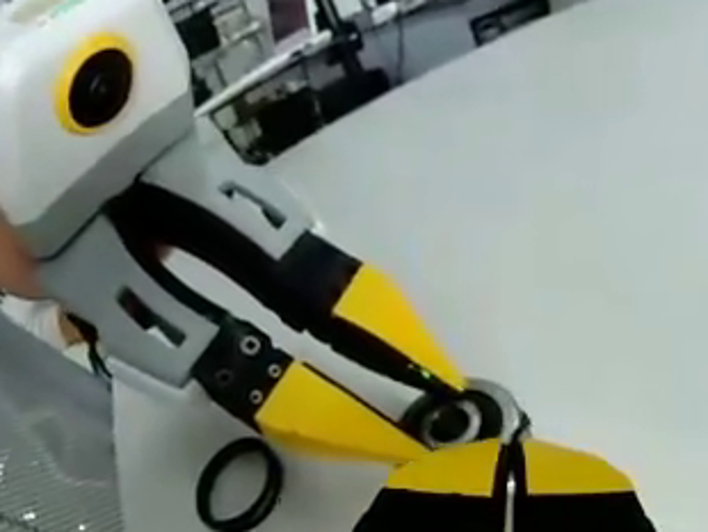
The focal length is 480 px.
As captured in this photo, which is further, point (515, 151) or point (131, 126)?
point (515, 151)

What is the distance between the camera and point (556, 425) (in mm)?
142

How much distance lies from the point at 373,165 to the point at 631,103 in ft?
0.75

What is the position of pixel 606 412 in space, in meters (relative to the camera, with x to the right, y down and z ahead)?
(0.077, 0.050, 0.135)

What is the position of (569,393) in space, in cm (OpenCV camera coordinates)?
(7.0, 4.5, 14.8)

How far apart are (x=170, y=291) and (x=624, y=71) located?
42.0 centimetres

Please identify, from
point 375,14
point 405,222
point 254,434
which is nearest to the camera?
point 254,434

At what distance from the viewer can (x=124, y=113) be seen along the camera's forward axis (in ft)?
0.42

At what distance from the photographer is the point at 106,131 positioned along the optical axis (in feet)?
0.41

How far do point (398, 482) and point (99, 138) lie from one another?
0.385 feet

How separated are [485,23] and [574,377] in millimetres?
1987

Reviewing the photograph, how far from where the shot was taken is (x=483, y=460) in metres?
0.10

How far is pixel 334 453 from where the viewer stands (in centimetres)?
12.9

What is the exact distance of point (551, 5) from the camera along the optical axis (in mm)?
1811

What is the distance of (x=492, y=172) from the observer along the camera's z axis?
31.1 cm

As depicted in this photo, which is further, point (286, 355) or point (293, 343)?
point (293, 343)

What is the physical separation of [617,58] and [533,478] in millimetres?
475

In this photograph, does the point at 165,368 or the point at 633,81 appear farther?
the point at 633,81

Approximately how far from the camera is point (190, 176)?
0.524 feet

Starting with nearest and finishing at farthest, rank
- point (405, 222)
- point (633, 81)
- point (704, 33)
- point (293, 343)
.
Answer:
point (293, 343) → point (405, 222) → point (633, 81) → point (704, 33)

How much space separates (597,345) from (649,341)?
1.9 centimetres

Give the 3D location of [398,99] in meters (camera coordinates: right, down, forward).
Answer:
(0.053, -0.219, 0.613)

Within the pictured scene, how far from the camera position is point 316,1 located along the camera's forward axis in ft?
2.23
